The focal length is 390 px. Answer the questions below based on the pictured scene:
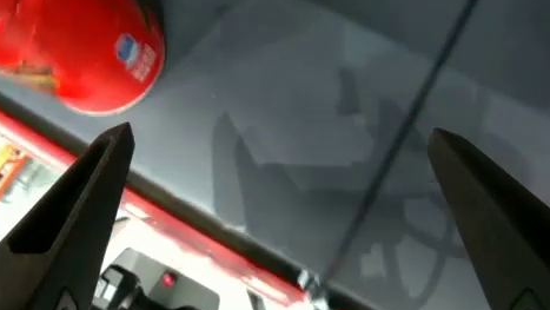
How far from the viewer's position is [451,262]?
188 mm

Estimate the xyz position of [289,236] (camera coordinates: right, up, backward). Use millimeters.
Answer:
(7, -40, -193)

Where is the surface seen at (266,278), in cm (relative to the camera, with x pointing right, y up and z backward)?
(-0.4, -6.1, -19.2)

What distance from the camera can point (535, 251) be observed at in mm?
78

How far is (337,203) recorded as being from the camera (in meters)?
0.195

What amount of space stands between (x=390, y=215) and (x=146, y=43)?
147mm

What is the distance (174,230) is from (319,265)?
0.250 ft

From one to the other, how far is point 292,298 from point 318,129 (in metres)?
0.086

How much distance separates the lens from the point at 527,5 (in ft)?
0.670

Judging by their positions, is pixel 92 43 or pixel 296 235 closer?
pixel 92 43

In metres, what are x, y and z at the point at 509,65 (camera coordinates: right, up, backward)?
(0.119, 0.046, -0.200)

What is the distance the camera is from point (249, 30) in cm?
21.0

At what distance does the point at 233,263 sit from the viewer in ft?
0.642

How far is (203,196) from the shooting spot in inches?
7.80

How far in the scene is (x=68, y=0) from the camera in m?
0.126

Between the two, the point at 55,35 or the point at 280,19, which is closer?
the point at 55,35

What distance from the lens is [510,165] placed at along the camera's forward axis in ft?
0.634

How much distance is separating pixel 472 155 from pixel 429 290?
104mm

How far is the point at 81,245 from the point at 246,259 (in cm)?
11.7

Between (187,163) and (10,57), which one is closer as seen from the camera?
(10,57)

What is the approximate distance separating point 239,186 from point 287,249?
0.039 metres
